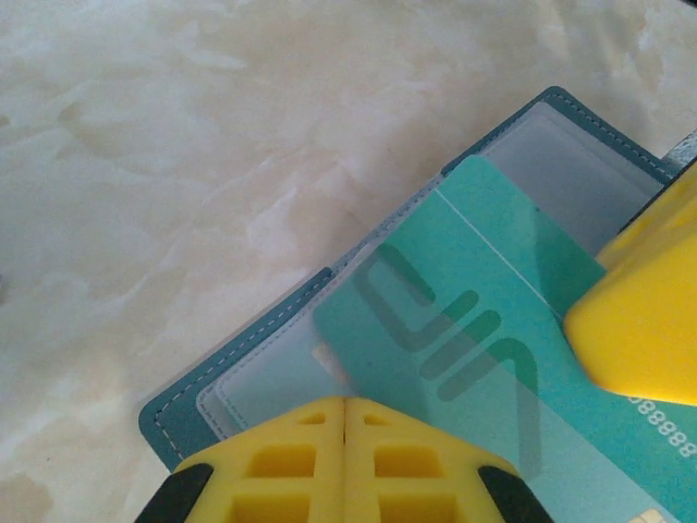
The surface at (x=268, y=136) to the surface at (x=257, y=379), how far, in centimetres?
Measured in 3D, the distance from the surface at (x=268, y=136) to the surface at (x=257, y=379) is 7.3 centimetres.
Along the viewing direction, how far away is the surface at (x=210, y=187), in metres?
The camera is separated from the surface at (x=210, y=187) by 0.121 metres.
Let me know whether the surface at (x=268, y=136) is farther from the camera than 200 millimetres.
No.
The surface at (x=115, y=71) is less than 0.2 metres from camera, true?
Yes.
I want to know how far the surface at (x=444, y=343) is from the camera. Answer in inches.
The range from the camera to the surface at (x=444, y=343) is 3.5 inches.
